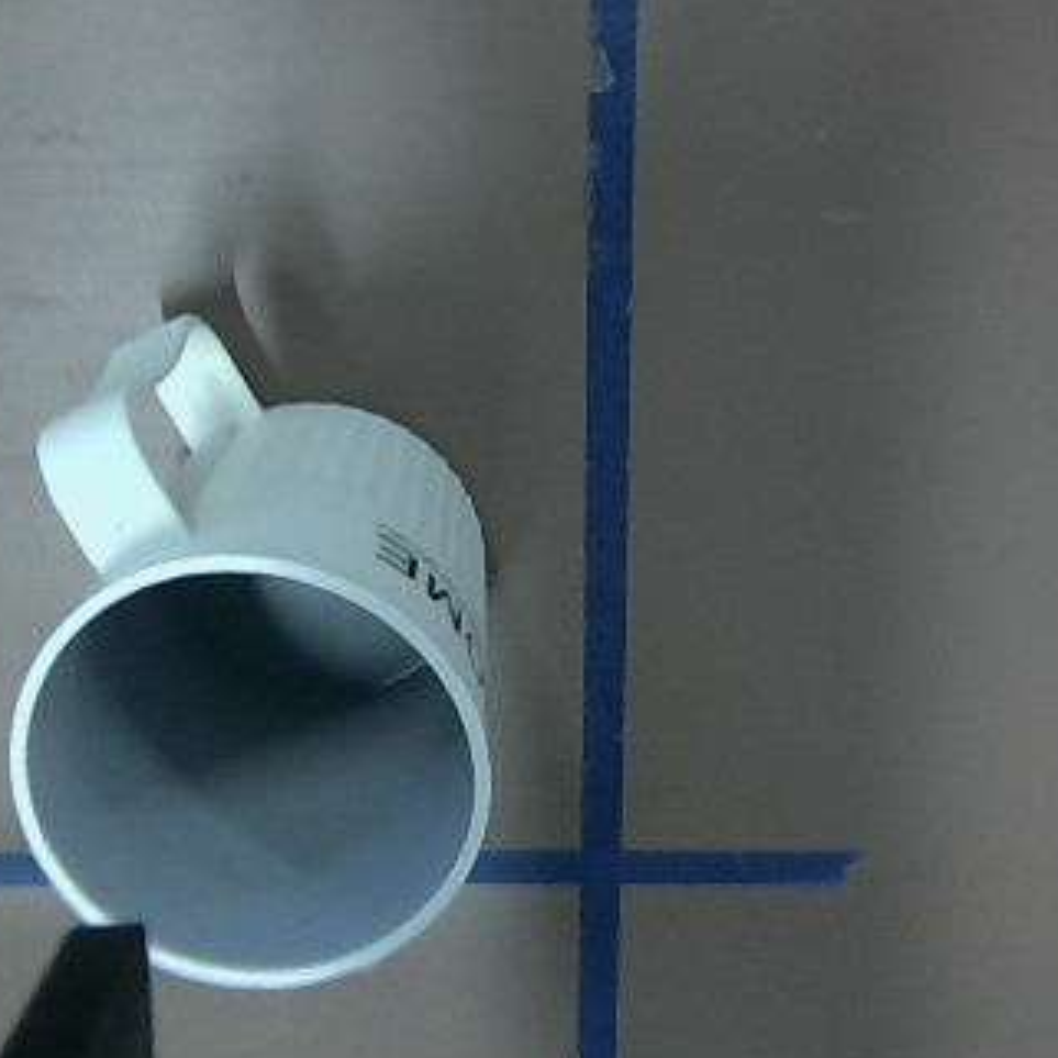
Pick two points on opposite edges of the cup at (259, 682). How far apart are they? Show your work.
Actual span ≈ 11.5 cm
Opposite edges: (230, 982), (286, 408)
Span in pixels = √((286 − 230)² + (982 − 408)²) = 577 px
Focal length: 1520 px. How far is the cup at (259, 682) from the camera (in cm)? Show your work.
Depth = focal length × actual span / span in pixels = 1520 × 11.5 / 577 = 30.3 cm
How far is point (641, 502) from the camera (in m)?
0.339
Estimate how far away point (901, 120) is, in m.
0.310
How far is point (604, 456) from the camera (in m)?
0.336
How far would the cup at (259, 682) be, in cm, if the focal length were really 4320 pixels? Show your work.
Depth = focal length × actual span / span in pixels = 4320 × 11.5 / 577 = 86.1 cm
